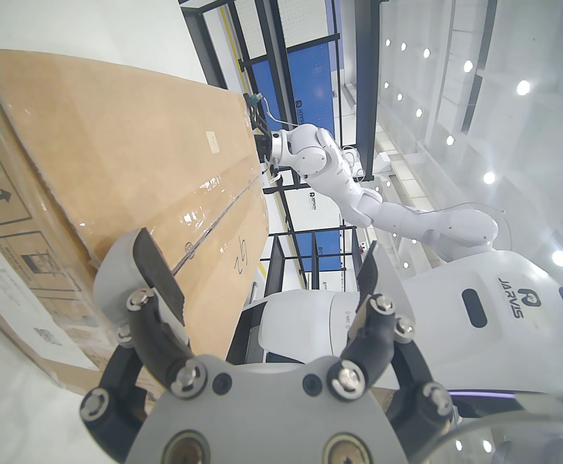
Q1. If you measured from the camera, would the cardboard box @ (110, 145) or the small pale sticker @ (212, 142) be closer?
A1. the cardboard box

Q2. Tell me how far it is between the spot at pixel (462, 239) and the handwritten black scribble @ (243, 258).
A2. about 20.6 inches

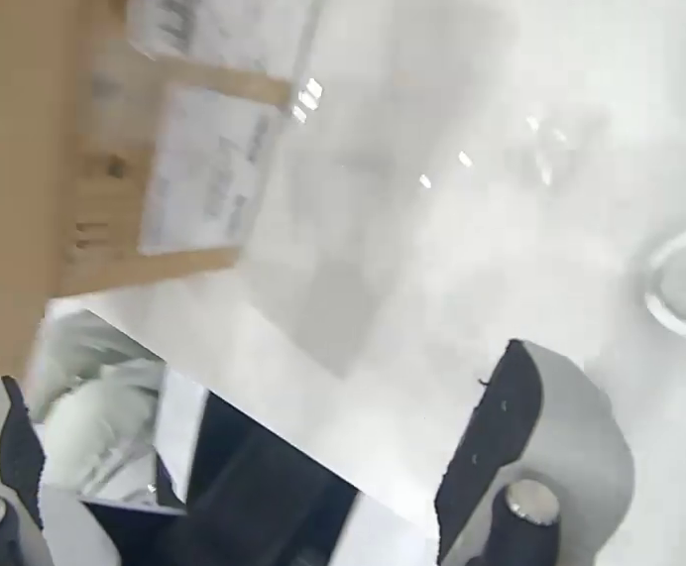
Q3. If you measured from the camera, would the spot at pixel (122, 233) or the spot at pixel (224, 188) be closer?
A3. the spot at pixel (122, 233)

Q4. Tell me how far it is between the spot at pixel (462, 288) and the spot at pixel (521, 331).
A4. about 1.6 inches

